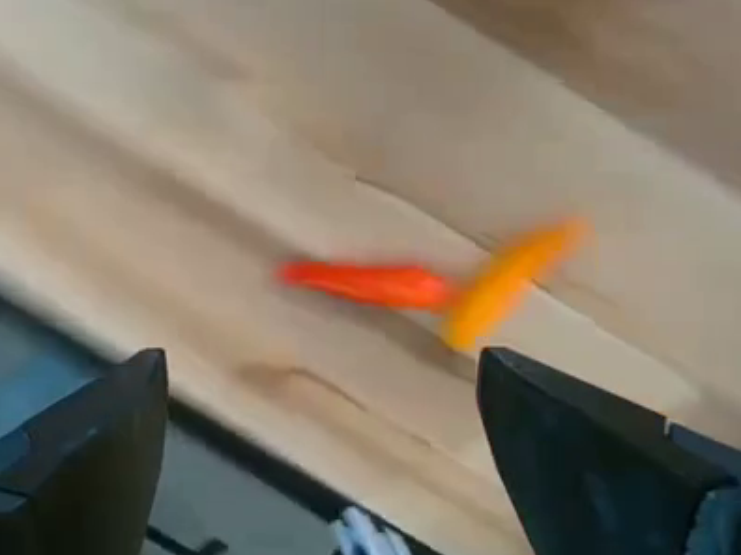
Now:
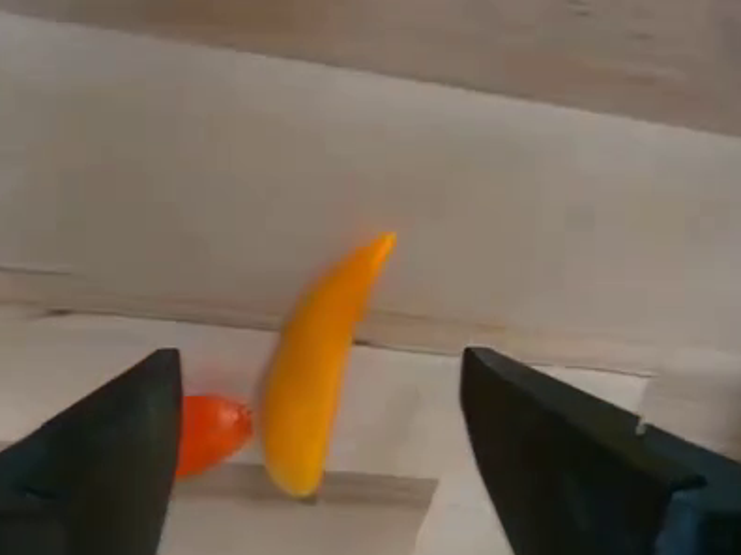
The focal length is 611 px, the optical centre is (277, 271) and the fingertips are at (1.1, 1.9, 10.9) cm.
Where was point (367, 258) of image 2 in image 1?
[563, 233]
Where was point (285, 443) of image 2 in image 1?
[466, 320]
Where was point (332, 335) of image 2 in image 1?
[521, 270]
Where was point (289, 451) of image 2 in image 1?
[466, 326]
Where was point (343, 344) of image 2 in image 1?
[528, 277]
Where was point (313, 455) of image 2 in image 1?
[476, 333]
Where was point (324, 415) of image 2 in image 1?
[493, 315]
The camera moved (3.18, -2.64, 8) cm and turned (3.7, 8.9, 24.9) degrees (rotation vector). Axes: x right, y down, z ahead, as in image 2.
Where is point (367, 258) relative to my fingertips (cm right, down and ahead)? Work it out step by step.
Match in image 1: (563, 233)
Lens distortion: small
Corrected for the turn = (563, 233) rotated by (-3.7, -8.9, -24.9) degrees = (424, 182)
Shift in y = 182 - 258 = -76 px
Pixels from centre = 182 - 271 = -89 px
Depth = (focal length * move down - pixels from centre * move ahead) / shift = (611 * (-2.64) - (-89) * 8) / (-76) = (-1613.04 - (-712)) / (-76) = -901.04 / (-76) = 11.9 cm
Right of the camera = (x - centre x) * depth / focal length = (367 - 277) * 11.9 / 611 = 1.8 cm
Down from the camera = (y - centre y) * depth / focal length = (258 - 271) * 11.9 / 611 = -0.3 cm
Offset = (right, down, depth) - fingertips = (1.8, -0.3, 11.9) - (1.1, 1.9, 10.9) = (0.7, -2.2, 1.0) cm
Would the fingertips close on that exact spot? no
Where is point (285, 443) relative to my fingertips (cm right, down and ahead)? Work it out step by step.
Match in image 1: (466, 320)
Lens distortion: small
Corrected for the turn = (466, 320) rotated by (-3.7, -8.9, -24.9) degrees = (380, 295)
Shift in y = 295 - 443 = -148 px
Pixels from centre = 295 - 271 = 24 px
Depth = (focal length * move down - pixels from centre * move ahead) / shift = (611 * (-2.64) - 24 * 8) / (-148) = (-1613.04 - 192) / (-148) = -1805.04 / (-148) = 12.2 cm
Right of the camera = (x - centre x) * depth / focal length = (285 - 277) * 12.2 / 611 = 0.2 cm
Down from the camera = (y - centre y) * depth / focal length = (443 - 271) * 12.2 / 611 = 3.4 cm
Offset = (right, down, depth) - fingertips = (0.2, 3.4, 12.2) - (1.1, 1.9, 10.9) = (-0.9, 1.5, 1.3) cm
Would the fingertips close on that exact spot? no
